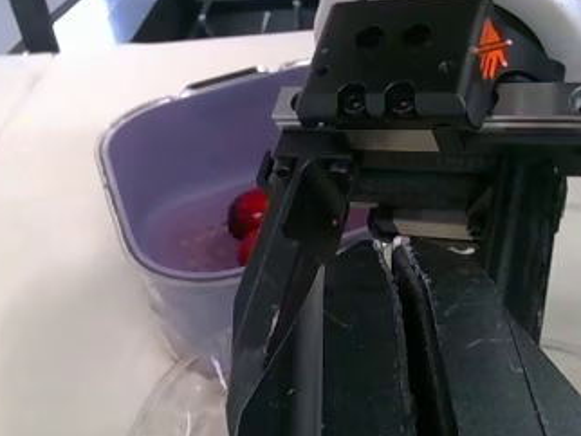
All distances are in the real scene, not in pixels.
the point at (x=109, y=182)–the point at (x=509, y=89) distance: 21.1cm.
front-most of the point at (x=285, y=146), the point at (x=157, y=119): The point at (x=285, y=146).
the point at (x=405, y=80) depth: 13.2cm.
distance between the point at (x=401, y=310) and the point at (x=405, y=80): 6.8cm.
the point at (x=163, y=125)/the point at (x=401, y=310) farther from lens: The point at (x=163, y=125).
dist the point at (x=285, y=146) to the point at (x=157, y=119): 22.3cm.
